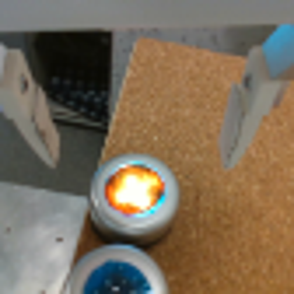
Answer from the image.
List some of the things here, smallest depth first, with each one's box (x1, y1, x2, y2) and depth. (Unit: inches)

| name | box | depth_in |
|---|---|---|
| silver round container | [66, 245, 168, 294] | 9.1 |
| silver round container | [91, 154, 178, 245] | 10.3 |
| grey metal plate | [0, 182, 88, 294] | 29.4 |

